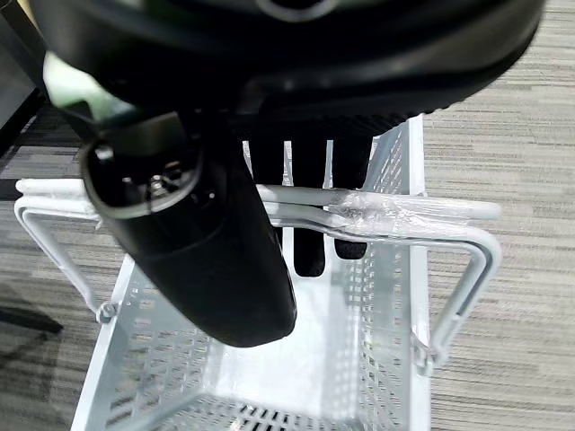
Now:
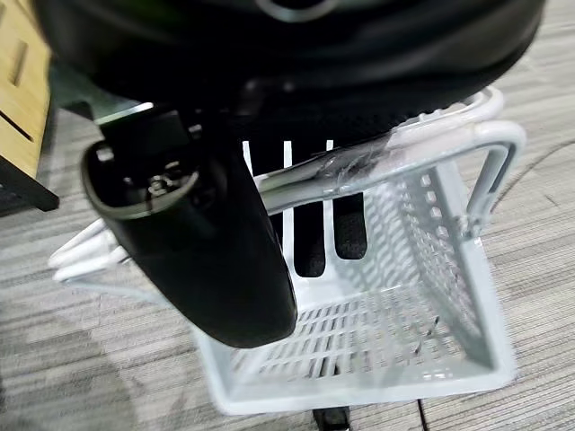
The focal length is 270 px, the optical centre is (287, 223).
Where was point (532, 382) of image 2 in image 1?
out of view
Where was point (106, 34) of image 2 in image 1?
on the gripper
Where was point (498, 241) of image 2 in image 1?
out of view
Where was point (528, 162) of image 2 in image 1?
out of view
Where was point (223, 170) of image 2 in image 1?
on the gripper
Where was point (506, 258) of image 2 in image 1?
out of view
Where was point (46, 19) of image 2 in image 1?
on the gripper
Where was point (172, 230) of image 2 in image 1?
on the gripper
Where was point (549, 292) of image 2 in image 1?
out of view
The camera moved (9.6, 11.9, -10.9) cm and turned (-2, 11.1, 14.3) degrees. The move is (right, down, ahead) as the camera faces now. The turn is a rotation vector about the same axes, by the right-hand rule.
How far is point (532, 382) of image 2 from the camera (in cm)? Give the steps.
Match in image 1: out of view, so can't triangulate
Depth by eye ≈ 56.2 cm
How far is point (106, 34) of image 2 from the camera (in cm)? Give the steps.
Match in image 1: it moves with the camera, so can't triangulate
Depth by eye ≈ 4.0 cm
